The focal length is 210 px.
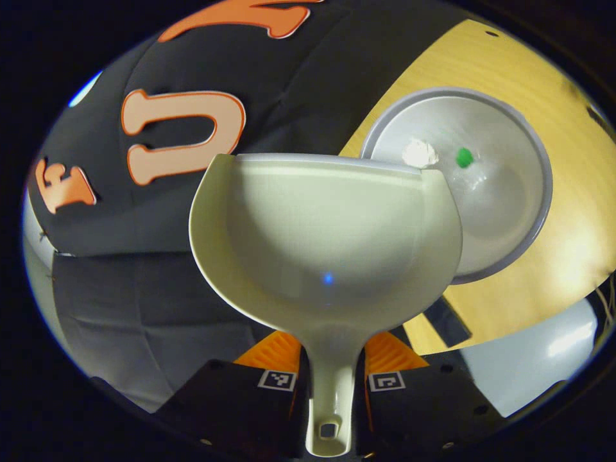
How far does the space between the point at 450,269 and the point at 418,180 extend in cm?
8.8

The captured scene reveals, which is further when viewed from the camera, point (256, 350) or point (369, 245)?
point (369, 245)

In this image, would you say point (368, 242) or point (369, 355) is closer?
point (369, 355)

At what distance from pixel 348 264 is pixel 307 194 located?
6.7cm

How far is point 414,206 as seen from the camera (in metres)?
0.148

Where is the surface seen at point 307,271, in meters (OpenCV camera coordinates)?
(-0.001, 0.033, 0.148)

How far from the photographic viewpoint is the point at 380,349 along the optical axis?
0.085 meters

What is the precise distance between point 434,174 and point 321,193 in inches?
3.78

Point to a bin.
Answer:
[522, 147]

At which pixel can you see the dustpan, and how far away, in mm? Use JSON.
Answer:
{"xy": [323, 237], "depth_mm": 151}

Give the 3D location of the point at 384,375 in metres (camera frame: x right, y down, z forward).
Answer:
(0.029, 0.066, 0.059)

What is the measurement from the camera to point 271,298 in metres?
0.133

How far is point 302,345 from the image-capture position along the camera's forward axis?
0.094m

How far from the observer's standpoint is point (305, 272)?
148 millimetres

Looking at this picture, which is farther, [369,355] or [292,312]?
[292,312]

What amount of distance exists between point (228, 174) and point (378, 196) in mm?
122

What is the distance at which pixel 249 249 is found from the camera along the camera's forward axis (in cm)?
15.0

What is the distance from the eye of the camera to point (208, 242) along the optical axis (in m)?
0.127

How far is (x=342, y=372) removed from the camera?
77 mm
